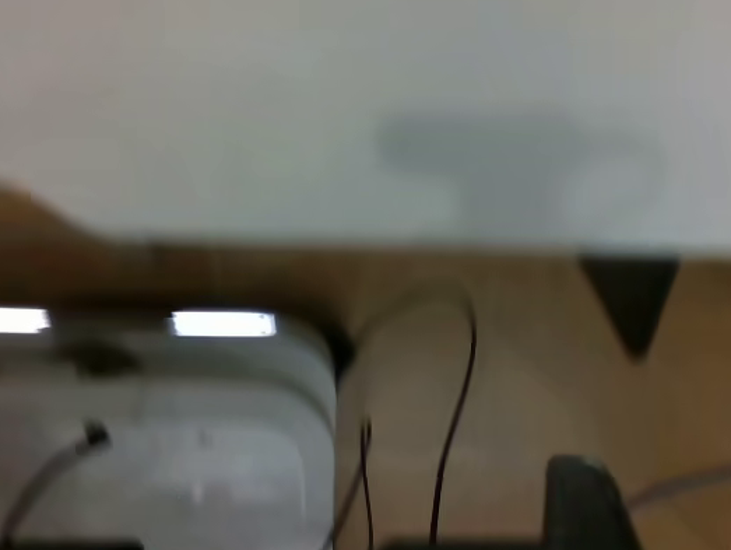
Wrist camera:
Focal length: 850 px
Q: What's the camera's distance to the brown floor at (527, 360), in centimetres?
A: About 68.0 centimetres.
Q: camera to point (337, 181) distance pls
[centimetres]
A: About 38.0 centimetres.
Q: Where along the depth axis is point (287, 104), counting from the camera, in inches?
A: About 14.7 inches.
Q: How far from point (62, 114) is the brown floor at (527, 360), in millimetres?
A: About 428 millimetres.
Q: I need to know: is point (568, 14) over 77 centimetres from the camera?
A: No.
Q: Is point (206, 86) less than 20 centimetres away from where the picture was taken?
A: No.
